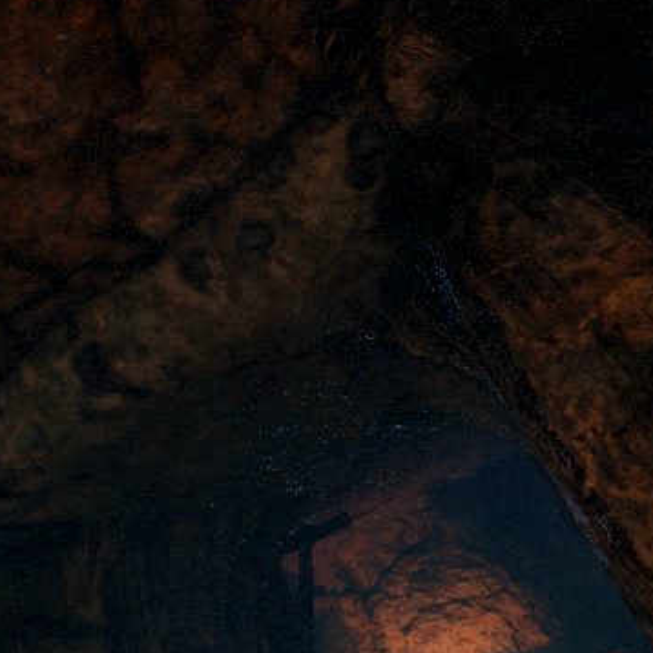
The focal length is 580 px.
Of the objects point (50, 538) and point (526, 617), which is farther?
point (526, 617)

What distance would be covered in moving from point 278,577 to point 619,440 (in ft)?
22.2

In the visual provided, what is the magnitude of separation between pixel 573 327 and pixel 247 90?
7.39 feet

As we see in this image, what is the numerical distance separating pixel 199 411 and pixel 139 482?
4.26ft

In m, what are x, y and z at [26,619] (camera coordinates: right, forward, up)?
(-2.94, 5.52, -2.85)

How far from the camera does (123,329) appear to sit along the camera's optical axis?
4.44 m

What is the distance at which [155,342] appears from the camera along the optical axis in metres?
4.44

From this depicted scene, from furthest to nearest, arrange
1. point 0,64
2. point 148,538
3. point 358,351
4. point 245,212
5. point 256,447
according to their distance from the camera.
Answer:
point 148,538, point 256,447, point 358,351, point 245,212, point 0,64

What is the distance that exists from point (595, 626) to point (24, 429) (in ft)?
34.4

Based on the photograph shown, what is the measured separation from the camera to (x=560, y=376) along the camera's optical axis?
3091 mm

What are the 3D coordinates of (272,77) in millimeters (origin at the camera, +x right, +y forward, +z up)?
(-342, 3500, 1550)

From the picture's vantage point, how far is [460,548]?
12.2m

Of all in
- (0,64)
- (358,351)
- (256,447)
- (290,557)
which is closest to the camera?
(0,64)

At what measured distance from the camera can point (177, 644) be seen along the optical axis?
7.07 m

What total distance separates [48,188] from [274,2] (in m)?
1.76

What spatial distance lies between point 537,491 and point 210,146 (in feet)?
34.9

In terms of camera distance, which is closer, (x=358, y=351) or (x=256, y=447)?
(x=358, y=351)

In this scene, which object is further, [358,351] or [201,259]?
[358,351]

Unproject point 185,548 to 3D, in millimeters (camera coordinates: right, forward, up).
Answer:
(-1814, 7365, -2756)

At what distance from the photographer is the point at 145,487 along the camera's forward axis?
6.01 m

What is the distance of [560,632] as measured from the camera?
11283 mm

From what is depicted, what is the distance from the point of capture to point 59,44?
9.03 feet

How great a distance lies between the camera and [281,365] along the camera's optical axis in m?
5.12
